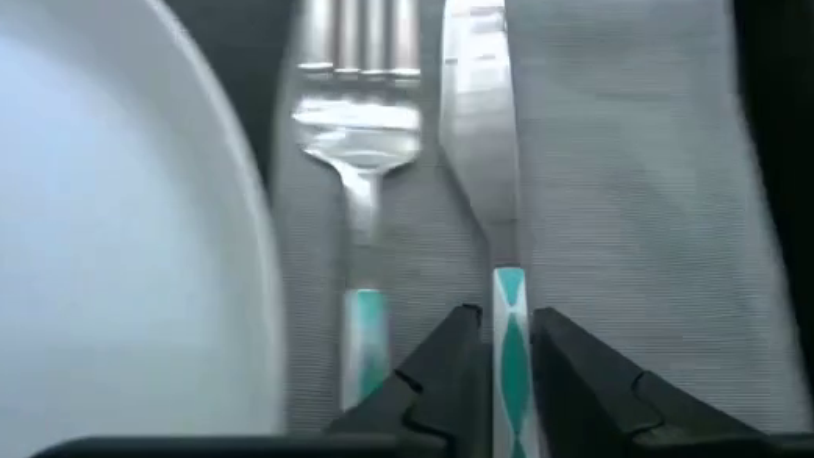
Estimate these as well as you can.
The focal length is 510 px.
> Say whether the knife at 478,141 is less than 11cm from the pincer tips.
Yes.
> For pointing straight at the grey napkin at 641,172, is the needed shift up or down in the camera frame? Reply in plain English.
Aiming the end effector at the grey napkin at 641,172 requires, in the camera image, a move up.
> so is the grey napkin at 641,172 left of the tool tip or what
No.
> Give the lateral move that would center the gripper on the blade at 474,78. Reply in plain English.
Measured sideways from the fingers, the position of the blade at 474,78 is 0.9cm left.
> From the jaws, how far left or right is the fork at 353,141? Reply in plain English.
In the left-right direction, the fork at 353,141 is displaced from the claw by 3.7cm left.
> Need the vertical delta between the gripper's pointing axis and the blade at 474,78 in end-effector coordinates. Reply in plain English.
The TCP, moving up or down in the tool frame to center on the blade at 474,78, needs to go 5.1cm up.
